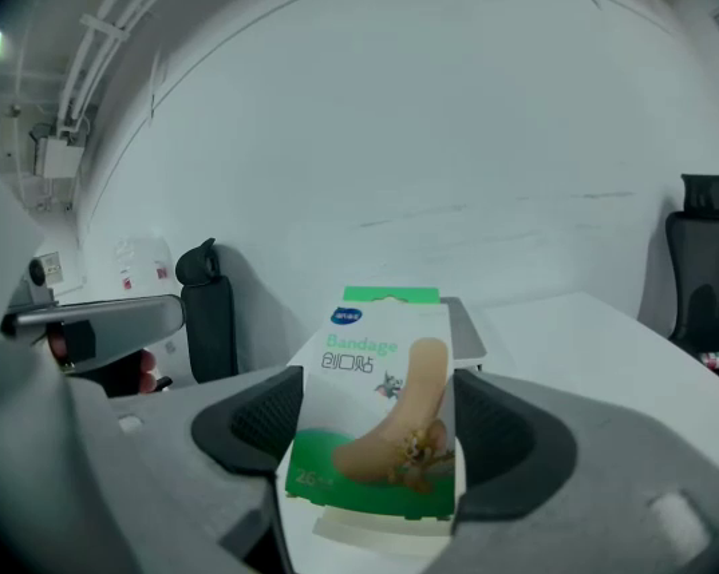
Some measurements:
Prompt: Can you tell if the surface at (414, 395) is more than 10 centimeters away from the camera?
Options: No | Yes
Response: No

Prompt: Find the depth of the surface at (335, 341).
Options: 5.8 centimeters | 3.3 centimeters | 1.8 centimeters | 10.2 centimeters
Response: 10.2 centimeters

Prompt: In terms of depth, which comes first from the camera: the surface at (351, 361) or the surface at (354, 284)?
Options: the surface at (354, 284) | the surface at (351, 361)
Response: the surface at (351, 361)

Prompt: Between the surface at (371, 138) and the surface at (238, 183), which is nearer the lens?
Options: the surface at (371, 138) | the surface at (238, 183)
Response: the surface at (371, 138)

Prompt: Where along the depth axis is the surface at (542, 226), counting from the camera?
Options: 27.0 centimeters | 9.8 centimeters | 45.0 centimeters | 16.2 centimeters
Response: 45.0 centimeters

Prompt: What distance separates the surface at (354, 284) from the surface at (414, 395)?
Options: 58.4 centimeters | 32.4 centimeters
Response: 58.4 centimeters

